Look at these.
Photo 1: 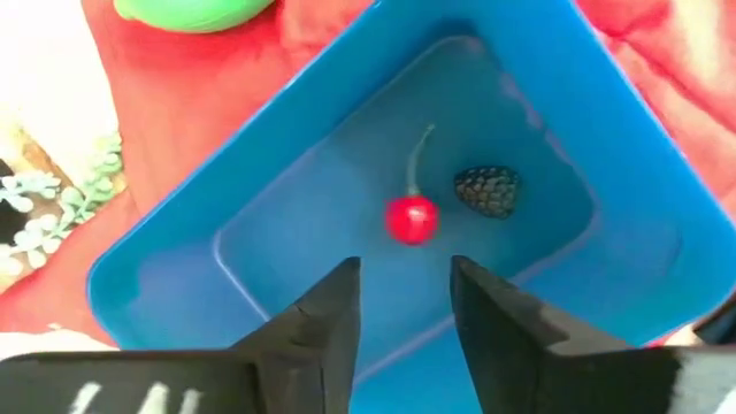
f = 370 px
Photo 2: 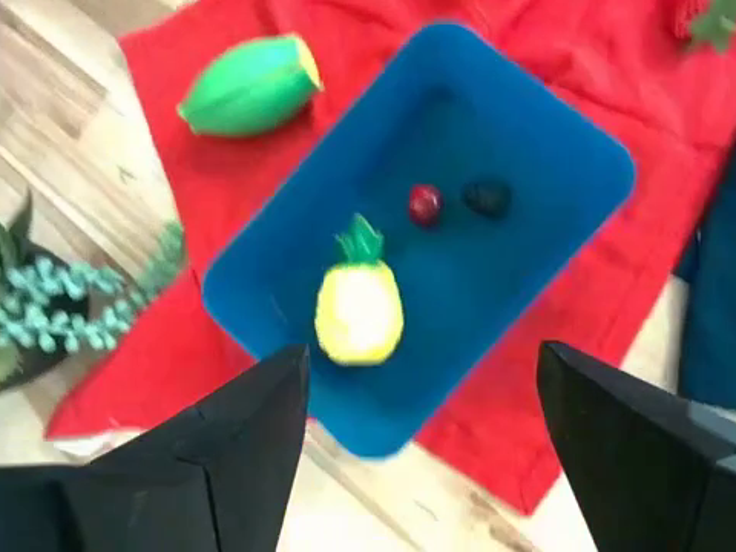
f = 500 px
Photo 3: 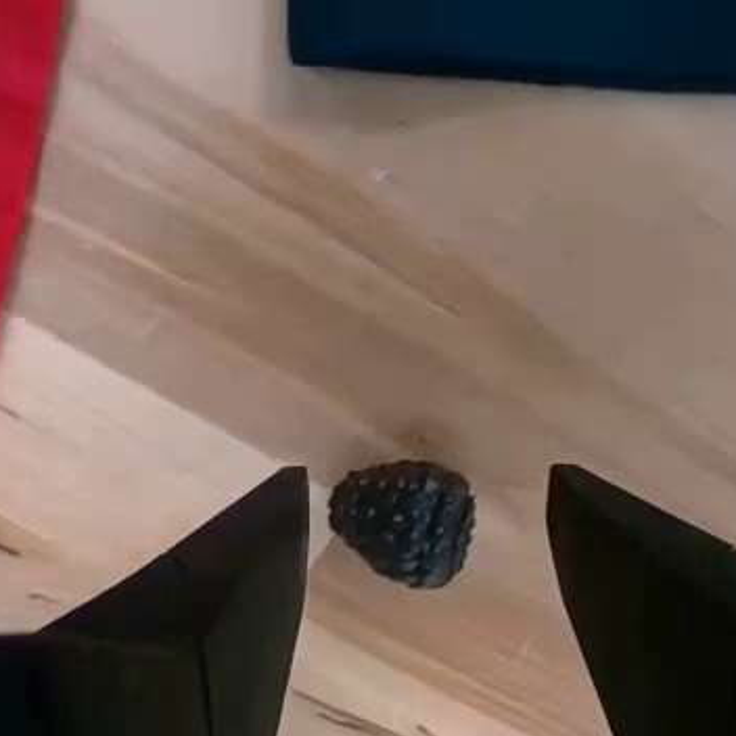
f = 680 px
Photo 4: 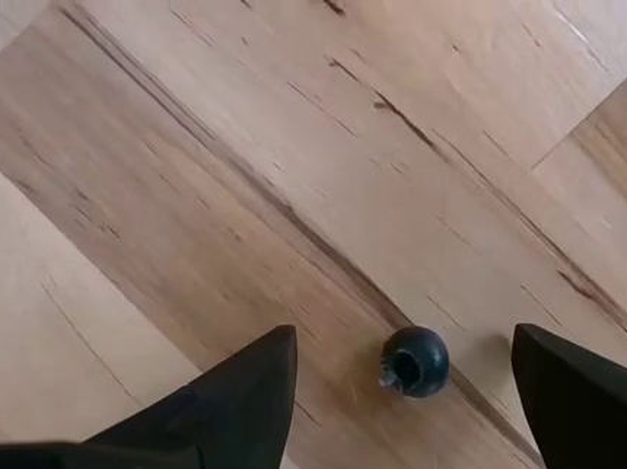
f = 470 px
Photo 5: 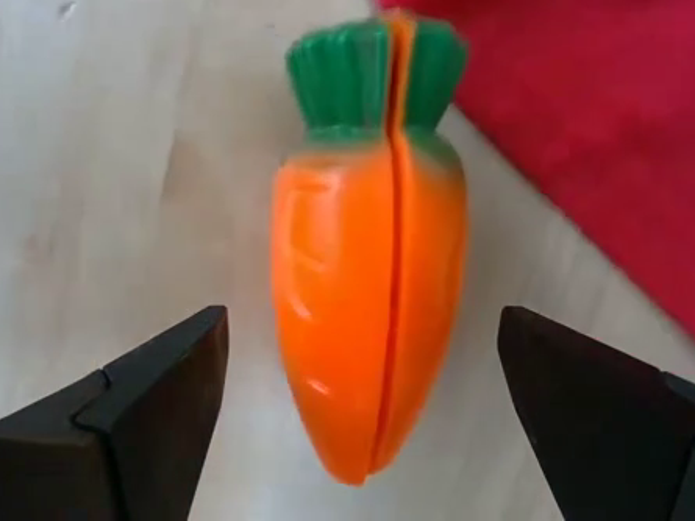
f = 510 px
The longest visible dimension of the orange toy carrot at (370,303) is 3.4 inches.
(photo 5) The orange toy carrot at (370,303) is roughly 1.4 inches across.
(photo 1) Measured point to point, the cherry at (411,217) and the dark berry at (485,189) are 1.4 inches apart.
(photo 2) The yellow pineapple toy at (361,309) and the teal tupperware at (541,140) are 5.2 inches apart.
